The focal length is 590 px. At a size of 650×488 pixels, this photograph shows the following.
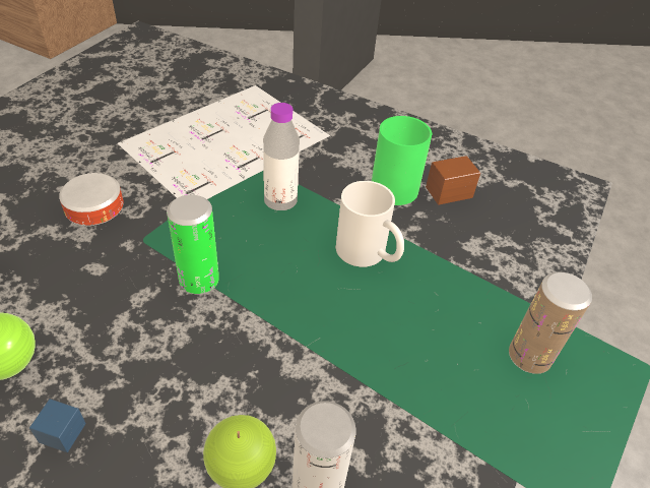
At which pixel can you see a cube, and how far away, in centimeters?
(58, 425), 59.8 centimeters

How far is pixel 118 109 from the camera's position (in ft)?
3.453

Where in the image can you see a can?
[193,243]

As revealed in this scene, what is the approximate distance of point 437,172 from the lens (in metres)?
0.905

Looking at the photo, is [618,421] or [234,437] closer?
[234,437]

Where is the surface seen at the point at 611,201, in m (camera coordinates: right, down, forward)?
(1.065, -0.157, 2.202)

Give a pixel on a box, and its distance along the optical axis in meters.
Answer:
(452, 180), 0.894 meters

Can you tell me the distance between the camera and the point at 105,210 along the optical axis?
2.740ft

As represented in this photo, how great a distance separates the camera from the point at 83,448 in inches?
24.34

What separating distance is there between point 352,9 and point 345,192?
182.9 centimetres

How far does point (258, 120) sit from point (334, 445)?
0.691 metres

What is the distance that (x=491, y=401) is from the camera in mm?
690

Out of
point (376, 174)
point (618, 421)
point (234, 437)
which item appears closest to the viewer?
point (234, 437)

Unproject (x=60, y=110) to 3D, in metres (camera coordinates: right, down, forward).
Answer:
(-0.473, -0.239, 1.040)

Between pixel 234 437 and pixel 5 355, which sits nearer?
pixel 234 437

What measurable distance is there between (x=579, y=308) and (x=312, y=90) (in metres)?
0.690

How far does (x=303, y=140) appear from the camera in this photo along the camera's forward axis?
1.019m

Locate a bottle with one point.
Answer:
(280, 159)

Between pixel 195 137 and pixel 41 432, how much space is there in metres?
0.561

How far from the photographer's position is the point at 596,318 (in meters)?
1.810

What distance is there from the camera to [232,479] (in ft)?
1.834
